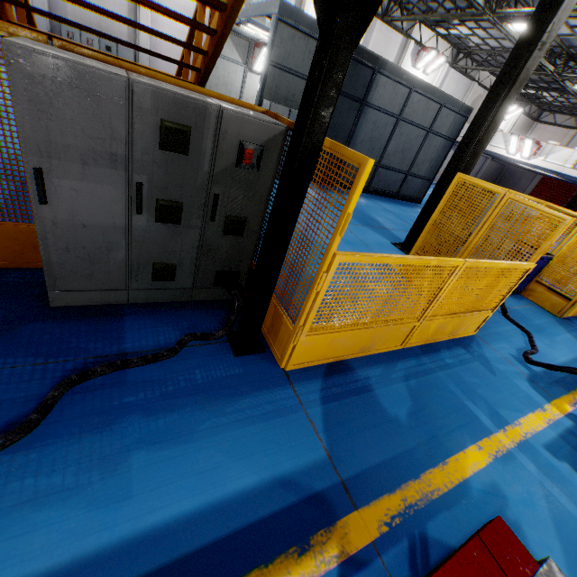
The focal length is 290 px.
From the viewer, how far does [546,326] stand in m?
6.57

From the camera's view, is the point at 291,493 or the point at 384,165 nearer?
the point at 291,493

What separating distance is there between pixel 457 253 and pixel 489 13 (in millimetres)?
14724

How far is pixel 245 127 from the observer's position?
2691 millimetres

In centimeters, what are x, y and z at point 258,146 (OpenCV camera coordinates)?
(-30, -139, 282)

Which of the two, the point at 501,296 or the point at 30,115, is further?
the point at 501,296

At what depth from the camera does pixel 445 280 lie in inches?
140

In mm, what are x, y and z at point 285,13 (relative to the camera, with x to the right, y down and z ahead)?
(-89, -7739, 8133)

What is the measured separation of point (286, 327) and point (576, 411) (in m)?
4.61

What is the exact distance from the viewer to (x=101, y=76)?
6.82 feet

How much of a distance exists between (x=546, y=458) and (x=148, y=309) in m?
4.88

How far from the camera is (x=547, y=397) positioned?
14.1 feet

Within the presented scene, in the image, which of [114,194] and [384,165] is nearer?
[114,194]

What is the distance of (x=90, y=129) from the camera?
2.23 meters

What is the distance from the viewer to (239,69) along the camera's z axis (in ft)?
48.8

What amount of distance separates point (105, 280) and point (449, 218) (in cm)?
581

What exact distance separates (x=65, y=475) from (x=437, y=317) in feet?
14.2

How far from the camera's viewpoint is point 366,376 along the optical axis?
138 inches

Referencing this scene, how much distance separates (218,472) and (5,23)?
12.5ft

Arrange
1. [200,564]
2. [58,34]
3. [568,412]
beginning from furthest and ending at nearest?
[58,34]
[568,412]
[200,564]

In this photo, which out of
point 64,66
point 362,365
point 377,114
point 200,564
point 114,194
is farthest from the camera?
point 377,114

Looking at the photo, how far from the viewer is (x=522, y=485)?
290 centimetres

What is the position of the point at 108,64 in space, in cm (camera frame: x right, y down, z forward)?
(-161, -201, 259)
